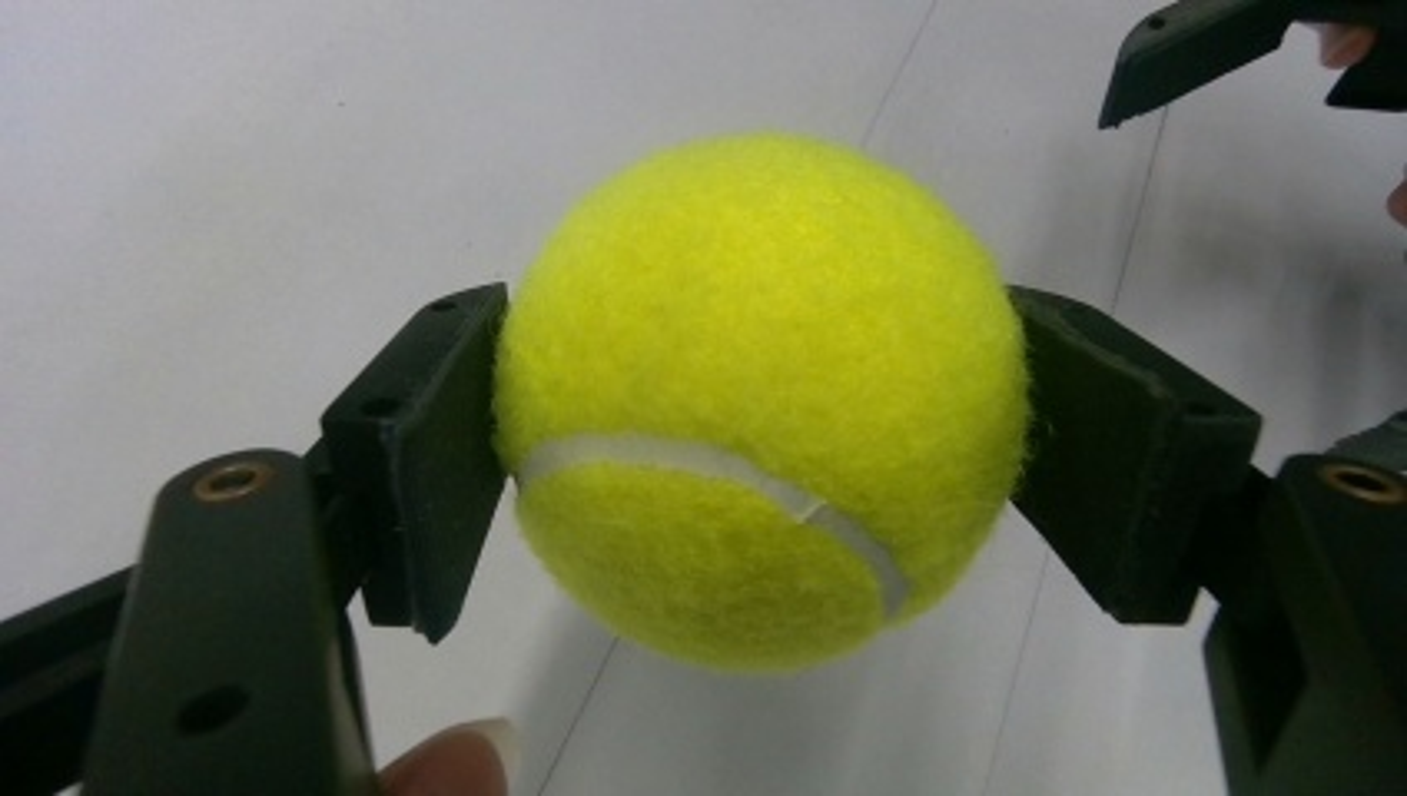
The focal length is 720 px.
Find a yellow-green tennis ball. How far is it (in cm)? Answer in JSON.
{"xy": [758, 389], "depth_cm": 5.9}
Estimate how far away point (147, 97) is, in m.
0.192
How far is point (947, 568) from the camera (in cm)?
7.3
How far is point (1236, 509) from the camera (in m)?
0.074
